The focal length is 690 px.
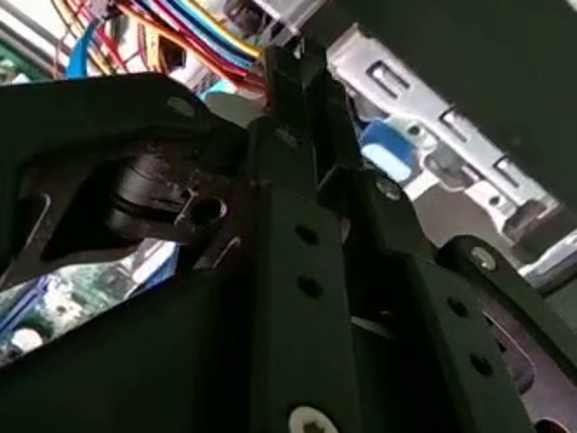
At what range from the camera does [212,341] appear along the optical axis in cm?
8.1

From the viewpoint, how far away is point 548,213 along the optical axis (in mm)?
203

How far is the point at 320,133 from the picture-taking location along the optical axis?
0.144 metres

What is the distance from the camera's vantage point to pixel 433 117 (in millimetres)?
181

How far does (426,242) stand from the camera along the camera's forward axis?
0.122 m

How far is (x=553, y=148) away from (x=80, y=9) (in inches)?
6.82

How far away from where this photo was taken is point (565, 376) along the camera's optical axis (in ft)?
0.353

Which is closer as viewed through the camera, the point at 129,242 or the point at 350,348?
the point at 350,348

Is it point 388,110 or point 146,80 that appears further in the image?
point 388,110

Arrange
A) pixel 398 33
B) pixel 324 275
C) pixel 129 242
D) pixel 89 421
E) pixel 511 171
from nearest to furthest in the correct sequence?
pixel 89 421, pixel 324 275, pixel 129 242, pixel 398 33, pixel 511 171

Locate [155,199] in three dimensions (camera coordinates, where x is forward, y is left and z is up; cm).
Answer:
(11.1, 2.2, 0.3)

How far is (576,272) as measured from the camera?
21.1 centimetres

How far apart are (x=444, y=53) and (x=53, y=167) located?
0.358 feet

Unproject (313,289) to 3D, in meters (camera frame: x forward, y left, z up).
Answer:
(0.087, -0.003, -0.009)

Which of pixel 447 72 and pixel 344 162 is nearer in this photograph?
pixel 344 162

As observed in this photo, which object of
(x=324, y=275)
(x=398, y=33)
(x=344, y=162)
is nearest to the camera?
(x=324, y=275)

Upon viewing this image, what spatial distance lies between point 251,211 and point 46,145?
3.0cm

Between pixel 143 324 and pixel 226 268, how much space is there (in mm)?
19

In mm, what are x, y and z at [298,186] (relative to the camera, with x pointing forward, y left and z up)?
(110, -1, 5)

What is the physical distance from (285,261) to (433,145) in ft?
0.400

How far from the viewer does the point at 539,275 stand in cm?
21.7

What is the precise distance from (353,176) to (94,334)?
0.229 ft

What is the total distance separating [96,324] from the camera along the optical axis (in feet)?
0.248
